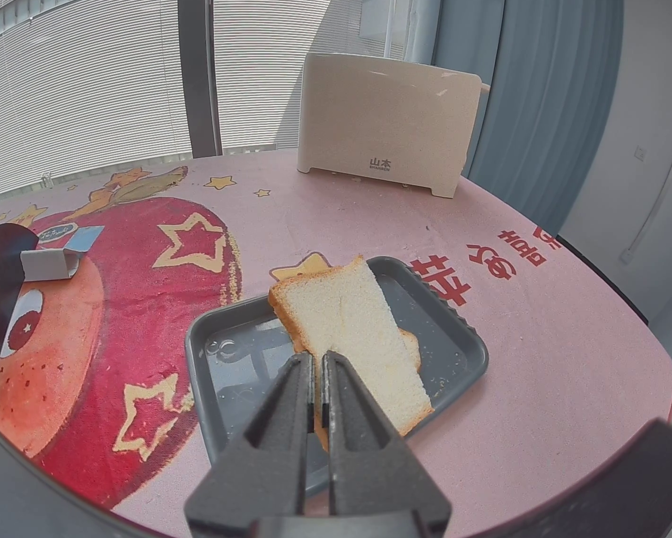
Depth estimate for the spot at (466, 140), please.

roughly 26.2 centimeters

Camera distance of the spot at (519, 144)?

roughly 84.0 centimeters

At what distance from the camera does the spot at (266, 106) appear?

roughly 58.0 centimeters

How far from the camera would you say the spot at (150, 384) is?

roughly 11.0 centimeters

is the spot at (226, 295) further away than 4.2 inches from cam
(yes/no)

yes

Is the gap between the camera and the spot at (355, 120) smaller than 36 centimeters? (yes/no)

yes

